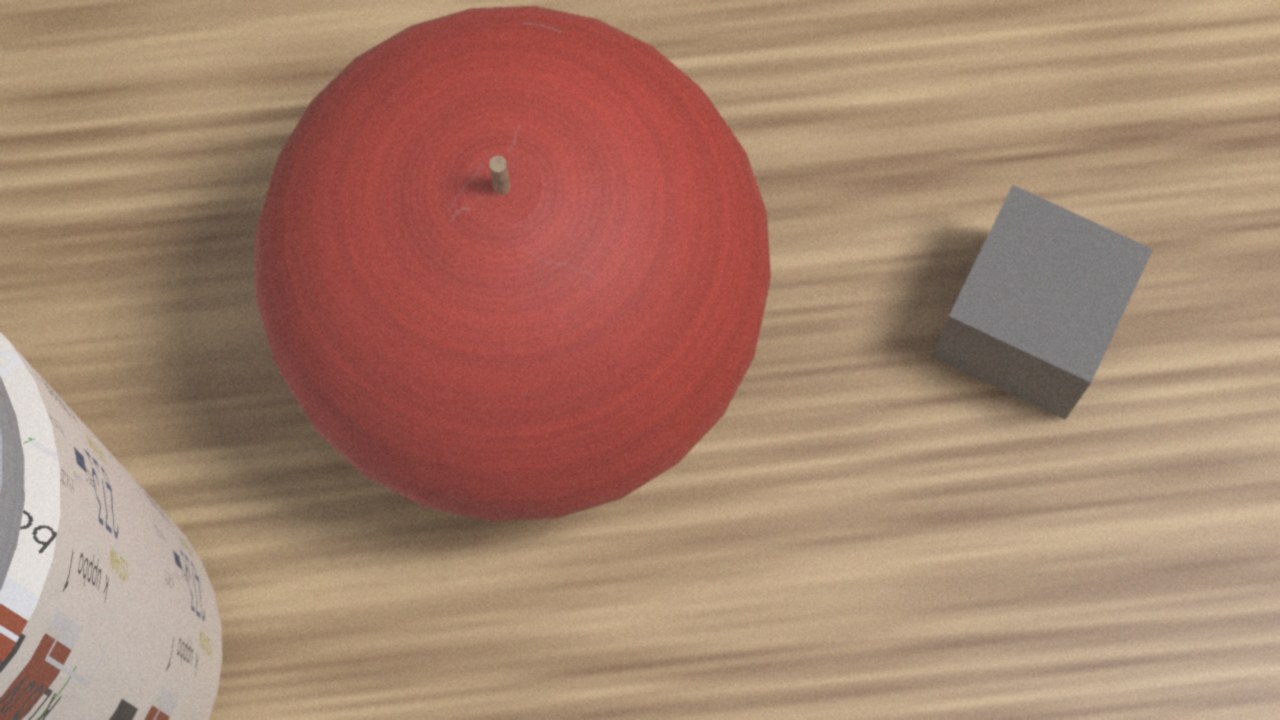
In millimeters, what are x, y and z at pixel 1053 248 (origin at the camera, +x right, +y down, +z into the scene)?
(70, -19, 422)

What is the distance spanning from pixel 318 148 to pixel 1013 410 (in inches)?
5.35

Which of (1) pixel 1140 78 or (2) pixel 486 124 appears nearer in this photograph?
(2) pixel 486 124

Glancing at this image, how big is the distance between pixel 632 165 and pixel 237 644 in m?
0.118

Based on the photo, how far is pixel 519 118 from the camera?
1.228 ft

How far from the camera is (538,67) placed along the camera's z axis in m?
0.380

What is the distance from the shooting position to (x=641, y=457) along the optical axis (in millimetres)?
389

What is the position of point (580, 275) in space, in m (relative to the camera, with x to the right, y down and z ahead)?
(-0.009, -0.013, 0.369)

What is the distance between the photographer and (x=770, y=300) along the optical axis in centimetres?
44.6

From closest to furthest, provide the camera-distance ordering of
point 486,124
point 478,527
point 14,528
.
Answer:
1. point 14,528
2. point 486,124
3. point 478,527

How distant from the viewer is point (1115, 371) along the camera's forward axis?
44.3 centimetres

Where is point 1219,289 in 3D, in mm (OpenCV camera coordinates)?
(104, -13, 447)

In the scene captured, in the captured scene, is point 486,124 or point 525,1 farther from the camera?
point 525,1

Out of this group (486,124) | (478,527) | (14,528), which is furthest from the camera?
(478,527)

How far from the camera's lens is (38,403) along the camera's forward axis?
0.307 metres

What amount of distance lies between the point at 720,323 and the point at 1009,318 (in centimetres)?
6.0

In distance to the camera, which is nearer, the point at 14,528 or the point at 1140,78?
the point at 14,528

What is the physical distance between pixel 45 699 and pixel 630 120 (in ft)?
0.405

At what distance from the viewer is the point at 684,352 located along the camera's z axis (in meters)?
0.380

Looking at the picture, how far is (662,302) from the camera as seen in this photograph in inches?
14.76

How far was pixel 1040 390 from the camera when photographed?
17.01 inches

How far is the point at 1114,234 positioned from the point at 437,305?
123mm

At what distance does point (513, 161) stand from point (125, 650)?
0.299 ft
